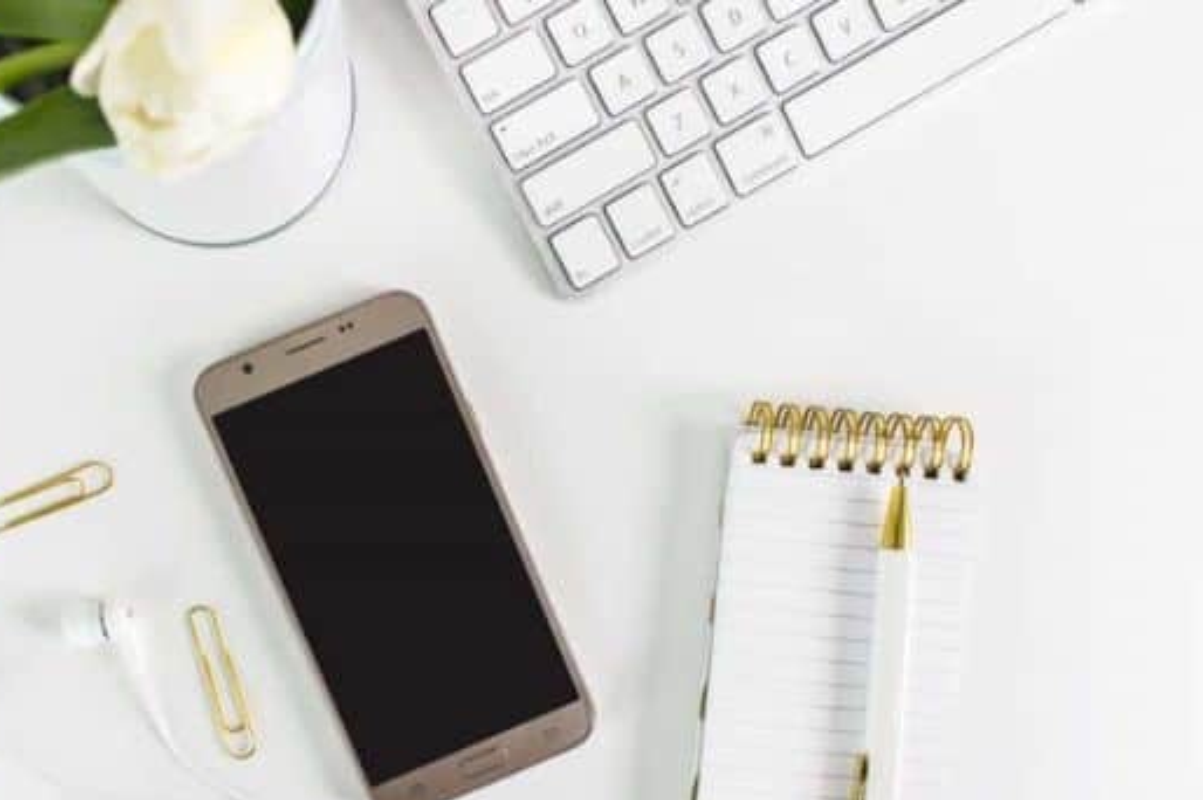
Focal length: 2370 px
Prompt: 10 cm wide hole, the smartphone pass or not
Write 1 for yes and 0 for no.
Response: 1

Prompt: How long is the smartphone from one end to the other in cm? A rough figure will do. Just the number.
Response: 15

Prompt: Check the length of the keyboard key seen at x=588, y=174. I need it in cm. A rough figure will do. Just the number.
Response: 4

